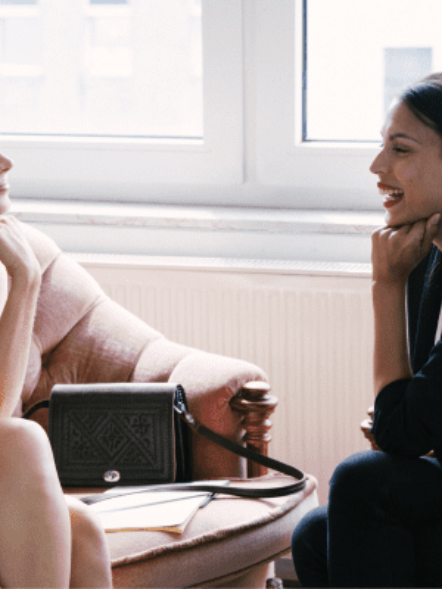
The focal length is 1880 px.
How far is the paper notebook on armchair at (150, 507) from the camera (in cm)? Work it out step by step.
Edges: (88, 505), (203, 507)
True span: about 18.7 cm
Apparent span = sqrt((203 - 88)^2 + (507 - 505)^2) = 115 px
Depth = focal length * true span / apparent span = 1880 * 18.7 / 115 = 305.7 cm
